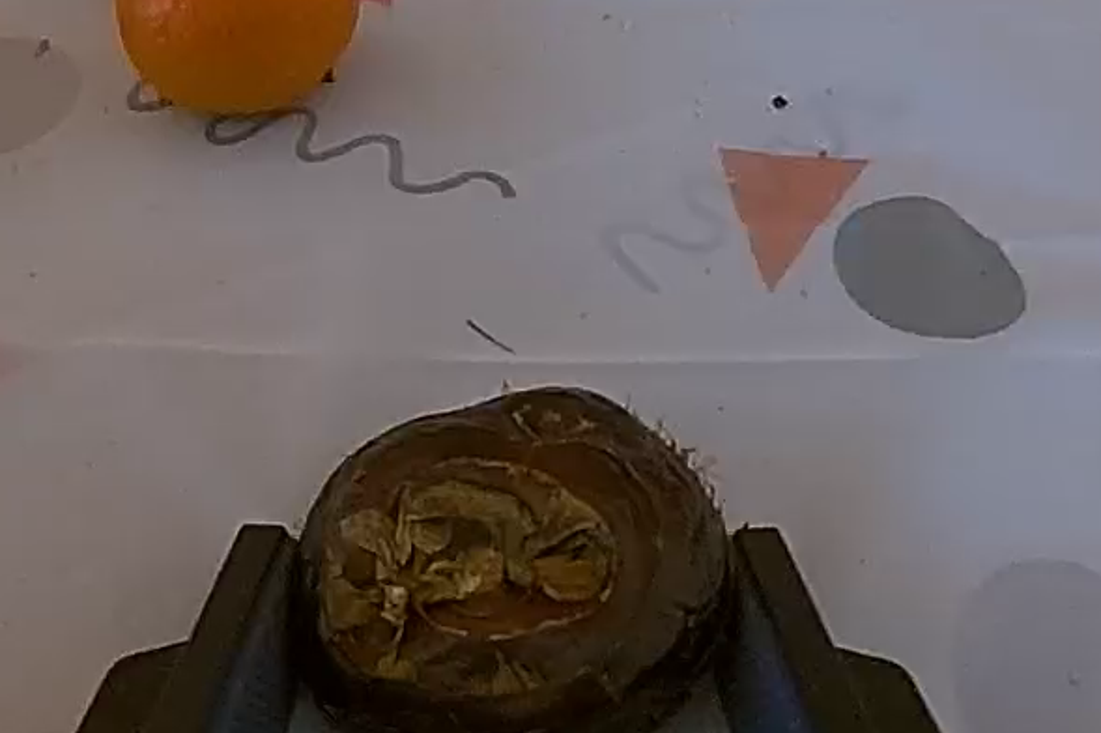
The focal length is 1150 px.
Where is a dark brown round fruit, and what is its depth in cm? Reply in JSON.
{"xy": [514, 576], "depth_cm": 10.0}
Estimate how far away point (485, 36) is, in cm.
19.6
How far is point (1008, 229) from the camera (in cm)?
17.0
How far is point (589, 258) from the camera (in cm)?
16.2
